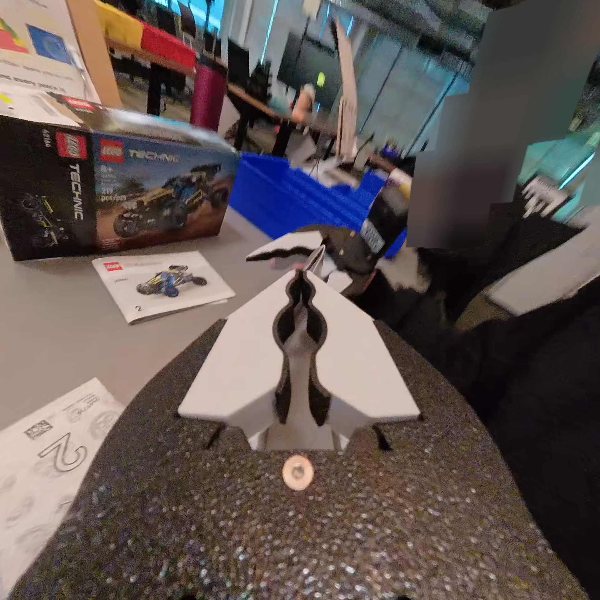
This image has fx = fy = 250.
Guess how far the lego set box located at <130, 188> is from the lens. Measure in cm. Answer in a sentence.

The z-distance from the camera to the lego set box located at <130, 188> is 27.9 cm.

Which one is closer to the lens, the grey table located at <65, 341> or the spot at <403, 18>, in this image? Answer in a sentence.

Of the two, the grey table located at <65, 341> and the spot at <403, 18>, the one nearest the camera is the grey table located at <65, 341>.

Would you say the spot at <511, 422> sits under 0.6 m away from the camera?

yep

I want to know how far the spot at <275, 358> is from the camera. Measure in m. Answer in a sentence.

The range from the camera to the spot at <275, 358> is 0.080 m.

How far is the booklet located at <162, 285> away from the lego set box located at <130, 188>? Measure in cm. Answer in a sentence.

The booklet located at <162, 285> and the lego set box located at <130, 188> sit about 11.3 cm from each other.

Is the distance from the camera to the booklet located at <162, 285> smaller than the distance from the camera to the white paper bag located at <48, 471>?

nope

